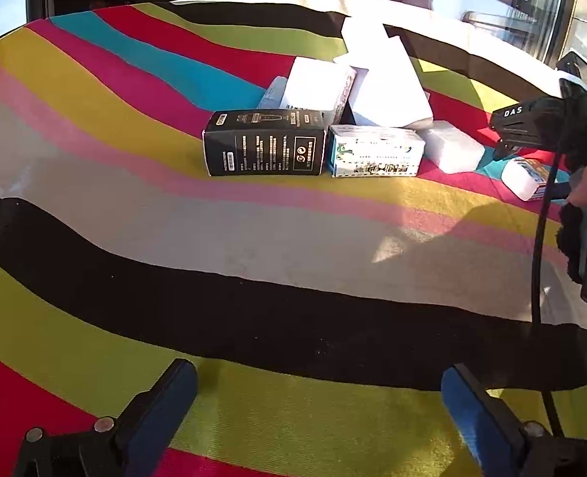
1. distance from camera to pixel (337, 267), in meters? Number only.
0.153
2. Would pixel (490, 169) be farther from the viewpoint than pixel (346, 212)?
Yes.
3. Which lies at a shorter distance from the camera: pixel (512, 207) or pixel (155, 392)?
pixel (155, 392)
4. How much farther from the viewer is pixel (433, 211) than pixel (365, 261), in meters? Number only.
0.037
